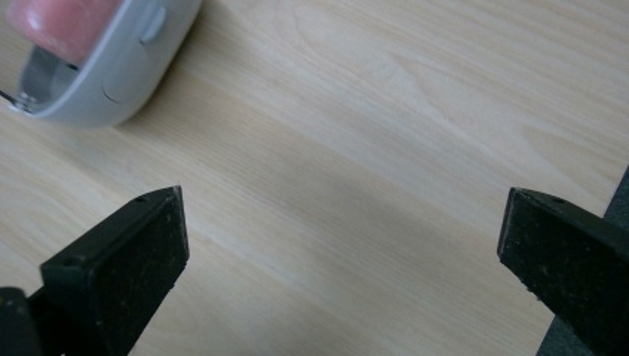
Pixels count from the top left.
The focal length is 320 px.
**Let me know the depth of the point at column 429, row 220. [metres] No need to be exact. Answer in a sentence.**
The point at column 429, row 220 sits 0.19 m from the camera.

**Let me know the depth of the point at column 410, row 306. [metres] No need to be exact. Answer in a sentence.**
The point at column 410, row 306 sits 0.18 m from the camera.

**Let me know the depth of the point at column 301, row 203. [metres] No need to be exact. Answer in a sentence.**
The point at column 301, row 203 sits 0.19 m from the camera.

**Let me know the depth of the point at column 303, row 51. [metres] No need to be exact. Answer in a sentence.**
The point at column 303, row 51 sits 0.20 m from the camera.

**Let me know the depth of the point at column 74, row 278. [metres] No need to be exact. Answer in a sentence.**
The point at column 74, row 278 sits 0.06 m from the camera.

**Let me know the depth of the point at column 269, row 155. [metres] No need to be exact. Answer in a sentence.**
The point at column 269, row 155 sits 0.20 m from the camera.

